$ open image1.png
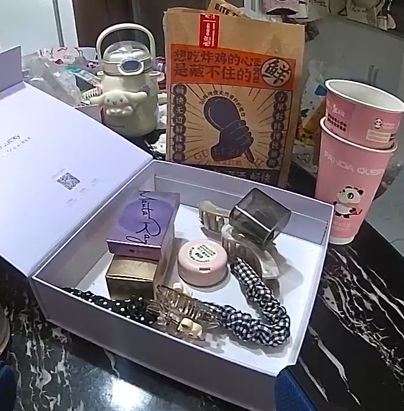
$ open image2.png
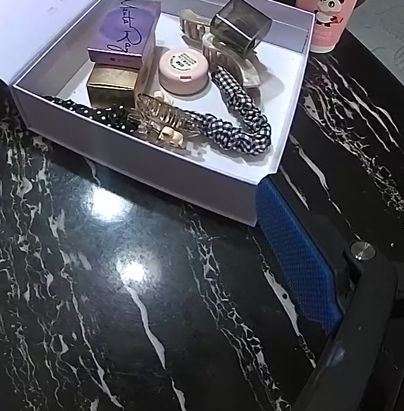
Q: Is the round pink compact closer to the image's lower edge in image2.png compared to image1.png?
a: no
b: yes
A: a
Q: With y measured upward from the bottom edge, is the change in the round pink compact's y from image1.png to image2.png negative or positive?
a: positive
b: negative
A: a
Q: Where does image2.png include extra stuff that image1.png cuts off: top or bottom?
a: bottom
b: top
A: a
